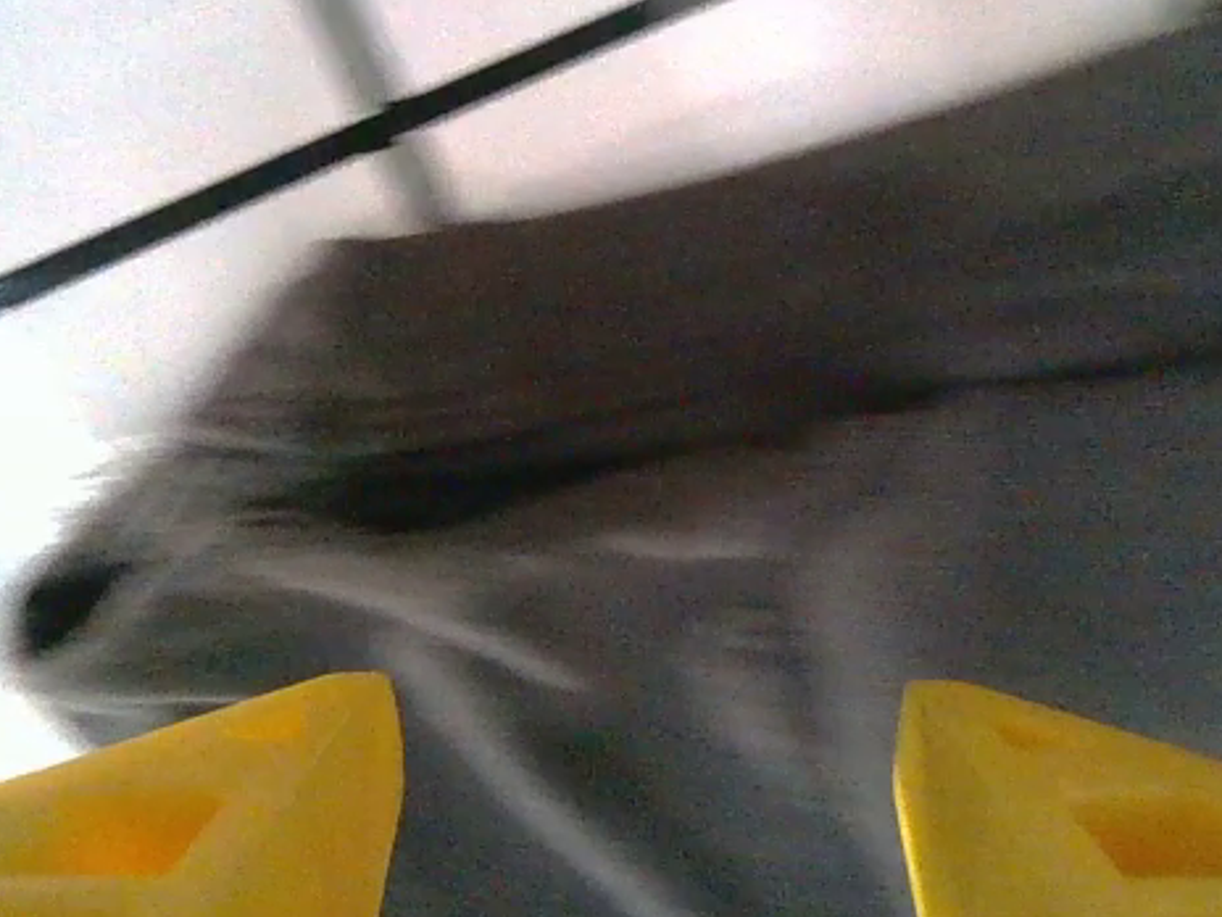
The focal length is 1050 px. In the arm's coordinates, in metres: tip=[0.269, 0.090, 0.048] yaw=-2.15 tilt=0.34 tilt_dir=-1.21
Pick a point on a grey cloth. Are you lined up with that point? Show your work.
Grey cloth: pixel (1062, 393)
Spot straight below the gripper: (580, 564)
Error right in the picture ≈ 0.066 m
Error up in the picture ≈ 0.019 m
Picture right, in the arm's axes = (cos(yaw), sin(yaw)) = (cos(-2.15), sin(-2.15)) = (-0.547, -0.837)
Picture up, in the arm's axes = (-sin(yaw), cos(yaw)) = (0.837, -0.547)
Move = error right × picture right + error up × picture up = 0.066 × (-0.547, -0.837) + 0.019 × (0.837, -0.547) = (-0.020, -0.066) m
Target = tip + move = (0.269, 0.090) + (-0.020, -0.066) = (0.249, 0.024) m
Distance to move = √((-0.020)² + (-0.066)²) = 0.069 m
Lined up (within 0.02 m)? 0.069 ≥ 0.02, so no
